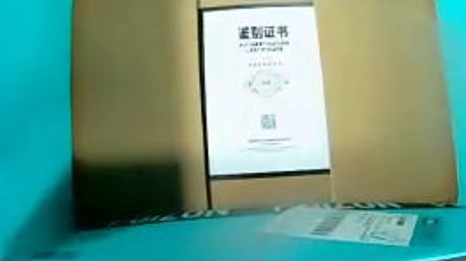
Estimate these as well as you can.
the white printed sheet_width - 11.4 centimeters
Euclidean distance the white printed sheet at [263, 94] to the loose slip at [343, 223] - 14.7 centimeters
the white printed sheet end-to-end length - 16.7 centimeters
